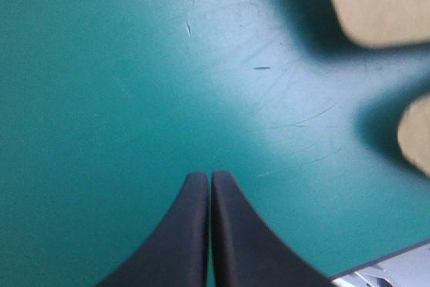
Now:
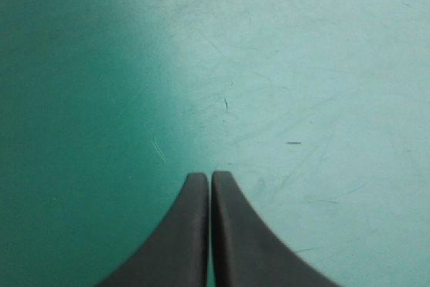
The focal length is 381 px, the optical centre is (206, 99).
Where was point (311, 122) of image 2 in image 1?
[281, 42]
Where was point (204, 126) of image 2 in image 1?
[167, 56]
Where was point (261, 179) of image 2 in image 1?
[229, 109]
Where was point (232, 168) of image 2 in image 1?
[200, 99]
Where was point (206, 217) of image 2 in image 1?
on the gripper
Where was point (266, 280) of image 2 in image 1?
on the gripper
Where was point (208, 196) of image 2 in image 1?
on the gripper
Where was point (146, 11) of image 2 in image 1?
out of view
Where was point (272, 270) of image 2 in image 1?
on the gripper
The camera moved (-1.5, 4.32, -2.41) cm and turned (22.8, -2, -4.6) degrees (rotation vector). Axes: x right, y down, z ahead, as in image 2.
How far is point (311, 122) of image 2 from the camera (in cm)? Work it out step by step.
Same point in image 1: (281, 42)
Lens distortion: small
With the camera's turn undone = (281, 42) rotated by (-22.8, 2, 4.6) degrees = (295, 203)
Parallax in y = 203 - 122 = 81 px
Pixels from centre = 203 - 99 = 104 px
Depth = (focal length * move down - pixels from centre * move ahead) / parallax = (381 * 4.32 - 104 * (-2.41)) / 81 = (1645.92 - (-250.64)) / 81 = 1896.56 / 81 = 23.4 cm
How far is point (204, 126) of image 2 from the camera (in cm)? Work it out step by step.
Same point in image 1: (167, 56)
Lens distortion: small
With the camera's turn undone = (167, 56) rotated by (-22.8, 2, 4.6) degrees = (177, 208)
Parallax in y = 208 - 126 = 82 px
Pixels from centre = 208 - 99 = 109 px
Depth = (focal length * move down - pixels from centre * move ahead) / parallax = (381 * 4.32 - 109 * (-2.41)) / 82 = (1645.92 - (-262.69)) / 82 = 1908.61 / 82 = 23.3 cm
